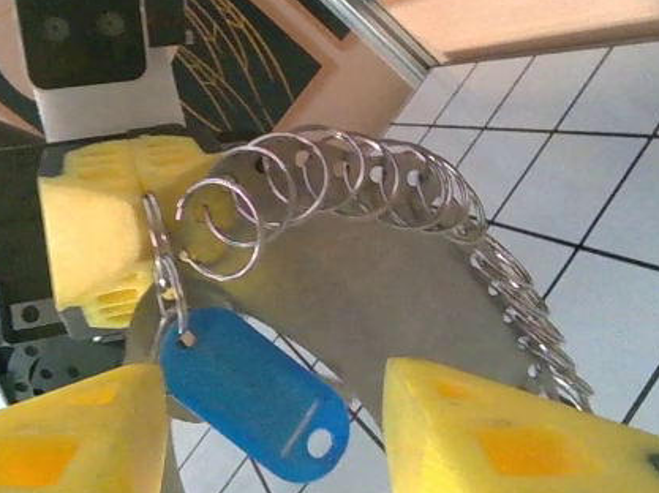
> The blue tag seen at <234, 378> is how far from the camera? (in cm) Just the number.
13.3
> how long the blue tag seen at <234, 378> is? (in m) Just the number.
0.047
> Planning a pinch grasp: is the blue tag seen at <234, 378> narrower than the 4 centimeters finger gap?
yep
